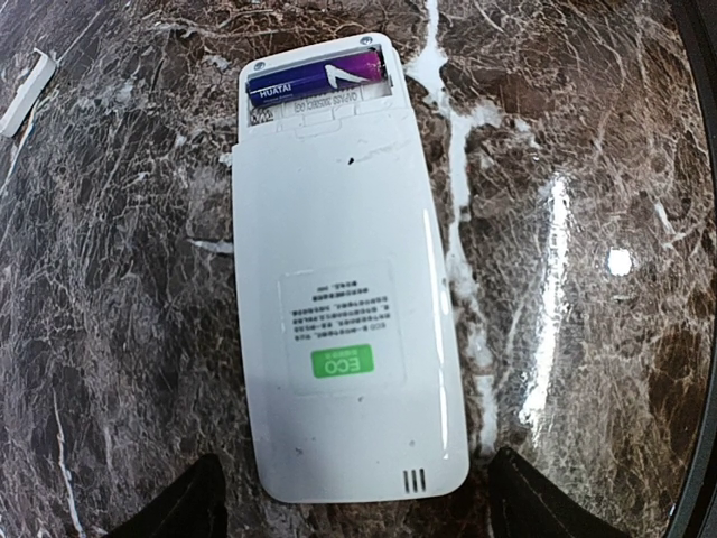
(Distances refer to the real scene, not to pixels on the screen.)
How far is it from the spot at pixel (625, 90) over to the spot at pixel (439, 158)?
Approx. 7.9 cm.
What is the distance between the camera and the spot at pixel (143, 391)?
Approx. 11.8 cm.
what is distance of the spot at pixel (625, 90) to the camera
Approx. 10.3 cm.
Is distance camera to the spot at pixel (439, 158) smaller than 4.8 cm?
No.
